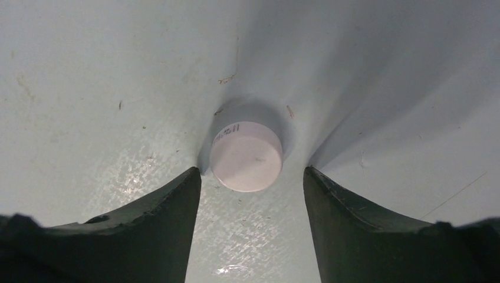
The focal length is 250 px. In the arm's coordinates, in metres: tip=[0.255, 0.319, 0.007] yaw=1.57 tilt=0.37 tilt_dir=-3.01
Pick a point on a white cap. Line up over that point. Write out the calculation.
White cap: pixel (247, 150)
Going straight down, the gripper lands at: (250, 172)
Offset right in the picture ≈ -0.001 m
Offset up in the picture ≈ 0.022 m
Picture right, in the arm's axes = (cos(yaw), sin(yaw)) = (cos(1.57), sin(1.57)) = (0.001, 1.000)
Picture up, in the arm's axes = (-sin(yaw), cos(yaw)) = (-1.000, 0.001)
Move = offset right × picture right + offset up × picture up = -0.001 × (0.001, 1.000) + 0.022 × (-1.000, 0.001) = (-0.022, -0.001) m
Target = tip + move = (0.255, 0.319) + (-0.022, -0.001) = (0.233, 0.318) m
Length of the move = √((-0.022)² + (-0.001)²) = 0.022 m
Lined up to begin with (within 0.02 m)? 0.022 ≥ 0.02, so no
